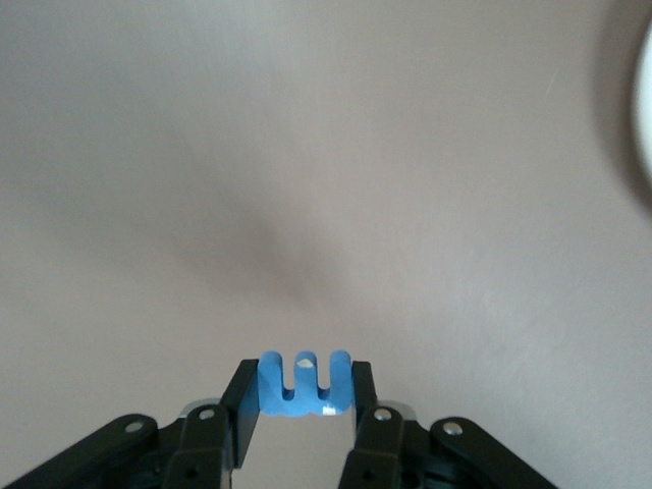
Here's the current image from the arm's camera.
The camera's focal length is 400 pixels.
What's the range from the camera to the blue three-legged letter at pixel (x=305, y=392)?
15.0 cm
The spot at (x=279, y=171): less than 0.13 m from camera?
no
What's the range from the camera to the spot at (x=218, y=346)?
23.7 cm
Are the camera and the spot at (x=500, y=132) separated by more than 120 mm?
yes
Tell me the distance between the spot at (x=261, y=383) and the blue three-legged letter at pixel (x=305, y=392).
1.7 cm
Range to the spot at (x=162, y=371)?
24.0 cm
